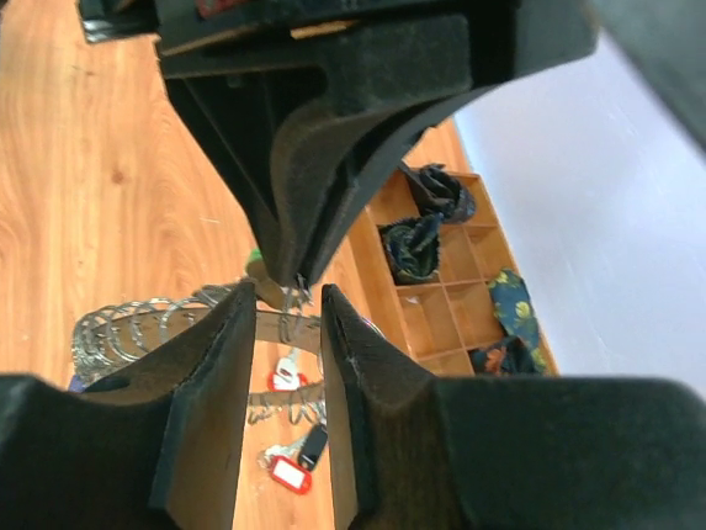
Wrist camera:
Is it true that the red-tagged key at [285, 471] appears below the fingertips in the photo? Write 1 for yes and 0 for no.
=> 1.
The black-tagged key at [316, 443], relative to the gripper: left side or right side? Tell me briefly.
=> The answer is right.
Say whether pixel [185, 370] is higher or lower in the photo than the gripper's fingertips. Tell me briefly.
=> In the photo, pixel [185, 370] appears lower than the gripper's fingertips.
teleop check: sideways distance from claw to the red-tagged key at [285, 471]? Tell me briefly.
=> About 1.5 cm left, I think.
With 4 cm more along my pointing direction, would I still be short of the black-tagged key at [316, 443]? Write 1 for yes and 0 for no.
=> 1
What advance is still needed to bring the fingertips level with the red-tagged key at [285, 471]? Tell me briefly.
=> The red-tagged key at [285, 471]: 3.8 cm.
